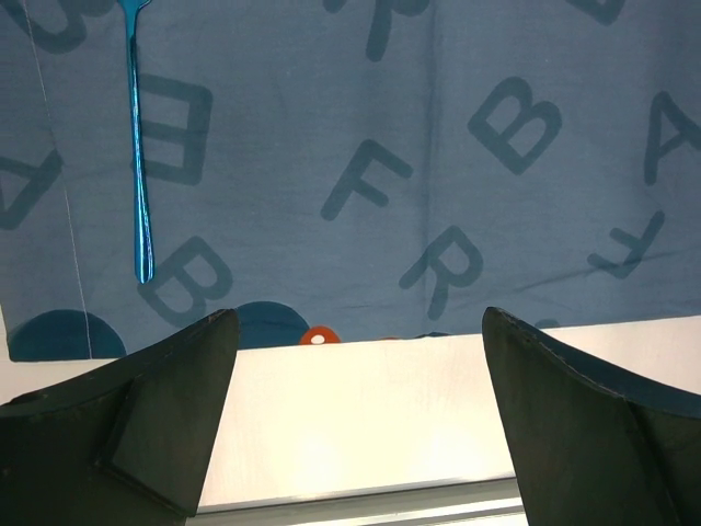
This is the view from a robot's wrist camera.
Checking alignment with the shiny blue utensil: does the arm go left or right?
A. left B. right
A
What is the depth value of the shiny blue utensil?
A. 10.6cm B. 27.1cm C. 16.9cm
B
